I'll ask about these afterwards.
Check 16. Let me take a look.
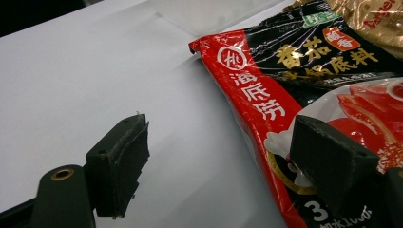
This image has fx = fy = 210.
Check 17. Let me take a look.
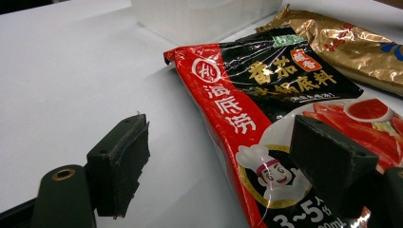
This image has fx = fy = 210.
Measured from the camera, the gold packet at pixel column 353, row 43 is 22.9 cm away.
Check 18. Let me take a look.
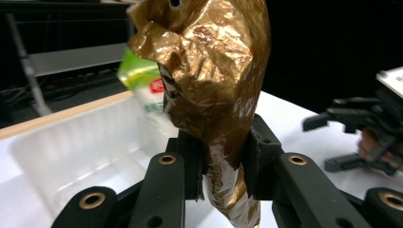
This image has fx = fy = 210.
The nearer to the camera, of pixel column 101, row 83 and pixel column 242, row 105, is pixel column 242, row 105.
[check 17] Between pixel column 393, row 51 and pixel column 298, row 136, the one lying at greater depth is pixel column 393, row 51.
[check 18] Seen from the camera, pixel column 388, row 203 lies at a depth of 5.6 cm.
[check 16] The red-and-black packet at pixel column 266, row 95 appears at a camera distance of 14.5 cm.
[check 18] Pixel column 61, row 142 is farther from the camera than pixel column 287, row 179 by 17.1 cm.
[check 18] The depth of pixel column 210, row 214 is 25.7 cm.
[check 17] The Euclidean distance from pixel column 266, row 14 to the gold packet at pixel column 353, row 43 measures 13.8 cm.
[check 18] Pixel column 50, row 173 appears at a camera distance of 23.9 cm.
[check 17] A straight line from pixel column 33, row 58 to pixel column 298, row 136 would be 27.7 cm long.
